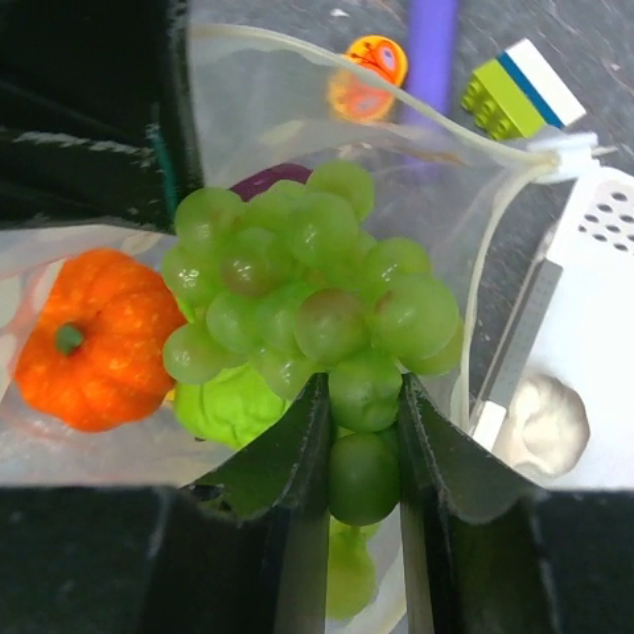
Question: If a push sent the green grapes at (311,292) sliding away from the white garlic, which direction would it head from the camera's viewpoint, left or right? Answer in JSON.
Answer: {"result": "left"}

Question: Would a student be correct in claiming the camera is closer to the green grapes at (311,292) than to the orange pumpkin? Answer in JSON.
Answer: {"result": "yes"}

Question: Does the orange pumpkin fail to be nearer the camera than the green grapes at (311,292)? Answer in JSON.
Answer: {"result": "yes"}

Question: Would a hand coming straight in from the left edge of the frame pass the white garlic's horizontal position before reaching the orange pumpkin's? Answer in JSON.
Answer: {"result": "no"}

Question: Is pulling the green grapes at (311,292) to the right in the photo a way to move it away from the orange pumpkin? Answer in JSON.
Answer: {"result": "yes"}

